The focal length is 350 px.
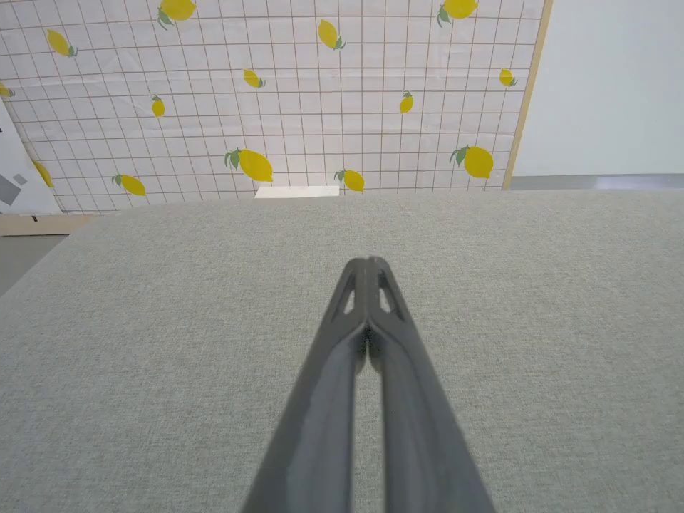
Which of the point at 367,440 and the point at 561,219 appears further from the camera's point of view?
the point at 561,219

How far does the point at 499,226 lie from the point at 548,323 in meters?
0.132

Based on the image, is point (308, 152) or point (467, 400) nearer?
point (467, 400)

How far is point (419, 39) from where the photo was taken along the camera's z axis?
2.382 feet

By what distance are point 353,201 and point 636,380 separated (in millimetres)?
307

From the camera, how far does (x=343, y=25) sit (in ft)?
2.330

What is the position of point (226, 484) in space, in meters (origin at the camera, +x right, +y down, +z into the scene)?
(-0.057, 0.113, 0.174)

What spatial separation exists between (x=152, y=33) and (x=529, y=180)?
1118 mm

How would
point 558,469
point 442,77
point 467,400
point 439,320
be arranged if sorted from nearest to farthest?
point 558,469 → point 467,400 → point 439,320 → point 442,77

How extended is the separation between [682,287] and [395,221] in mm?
244

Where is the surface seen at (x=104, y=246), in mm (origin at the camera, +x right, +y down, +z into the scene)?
(-246, -11, 363)

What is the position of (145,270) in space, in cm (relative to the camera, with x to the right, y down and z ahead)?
(-17.6, 1.2, 31.6)

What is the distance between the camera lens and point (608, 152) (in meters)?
1.054

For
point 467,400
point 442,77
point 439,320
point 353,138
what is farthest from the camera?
point 353,138

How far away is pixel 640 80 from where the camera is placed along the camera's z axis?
92.2cm

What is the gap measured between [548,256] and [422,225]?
0.388 ft

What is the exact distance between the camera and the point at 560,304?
24.9cm

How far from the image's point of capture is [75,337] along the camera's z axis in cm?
25.8

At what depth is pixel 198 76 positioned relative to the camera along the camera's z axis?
77.1 cm

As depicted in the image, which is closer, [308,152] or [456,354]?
[456,354]

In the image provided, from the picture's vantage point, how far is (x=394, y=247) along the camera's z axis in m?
0.318

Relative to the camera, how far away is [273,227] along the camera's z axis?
1.188ft

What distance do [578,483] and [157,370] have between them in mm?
245
